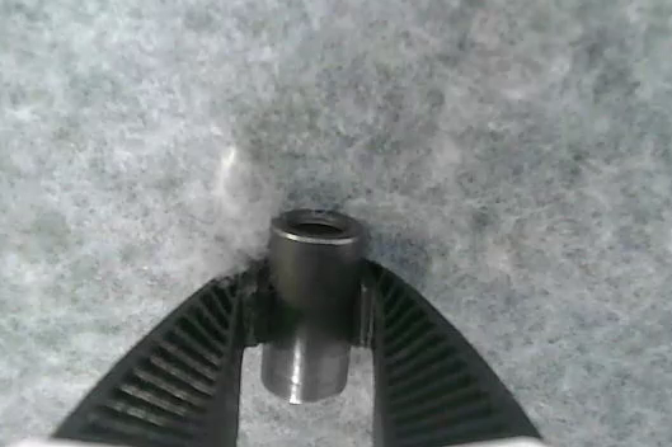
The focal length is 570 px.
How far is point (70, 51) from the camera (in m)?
0.11
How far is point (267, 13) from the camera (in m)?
0.10
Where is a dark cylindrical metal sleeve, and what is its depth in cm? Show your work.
Location: (316, 245)
Edges: (306, 401), (319, 211)
Size in pixels = sqrt((319 - 306)**2 + (401 - 211)**2) = 190 px
True size ~ 3.7 cm
Distance = focal length * true size / size in pixels = 570 * 3.7 / 190 = 11.1 cm
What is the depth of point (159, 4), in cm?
10.5
